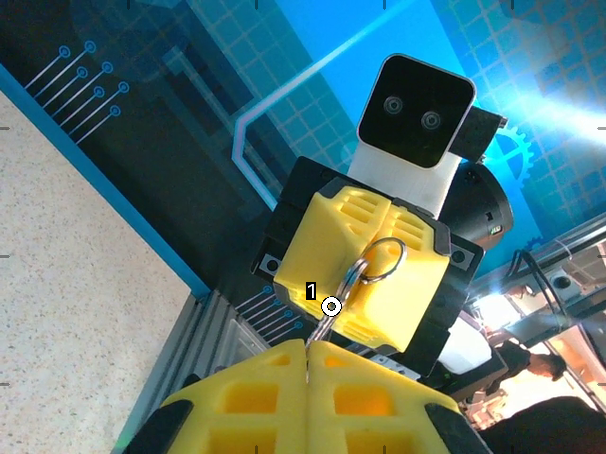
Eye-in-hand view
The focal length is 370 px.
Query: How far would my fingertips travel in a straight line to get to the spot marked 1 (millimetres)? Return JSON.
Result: {"result_mm": 15}
